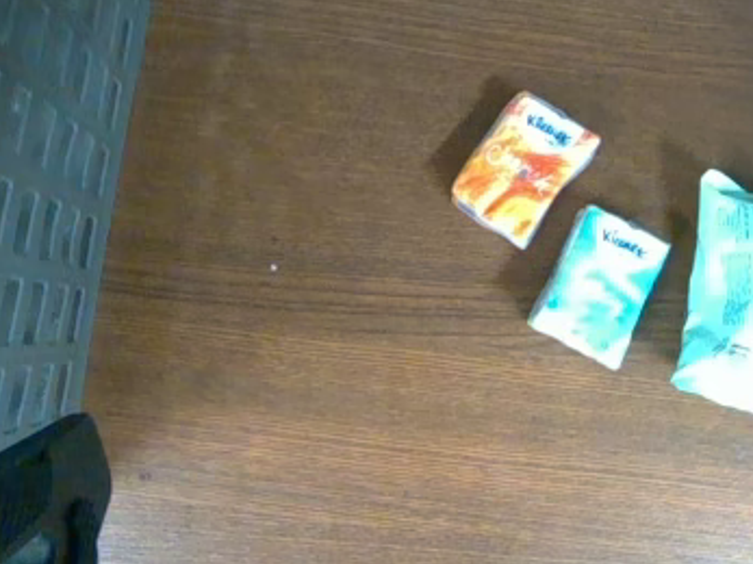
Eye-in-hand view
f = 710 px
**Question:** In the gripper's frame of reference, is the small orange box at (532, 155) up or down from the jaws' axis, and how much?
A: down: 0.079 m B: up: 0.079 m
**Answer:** A

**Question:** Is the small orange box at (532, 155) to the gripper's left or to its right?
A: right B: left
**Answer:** A

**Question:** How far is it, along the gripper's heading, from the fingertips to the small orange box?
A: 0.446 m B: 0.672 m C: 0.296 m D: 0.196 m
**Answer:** C

